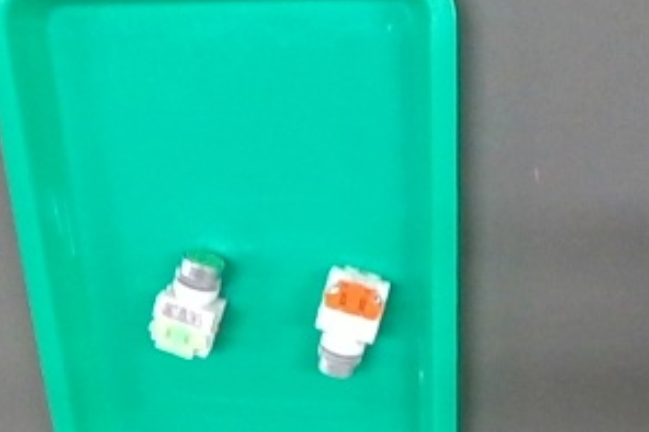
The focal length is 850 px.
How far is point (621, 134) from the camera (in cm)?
49.0
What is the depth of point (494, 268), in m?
0.524
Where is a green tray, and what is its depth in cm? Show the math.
Pixel: (231, 106)
Edge pixels: (16, 226), (459, 226)
Size in pixels = 459 - 16 = 443 px
Real size ≈ 26.6 cm
Depth = focal length × real size / size in pixels = 850 × 26.6 / 443 = 51.0 cm
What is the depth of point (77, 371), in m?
0.552
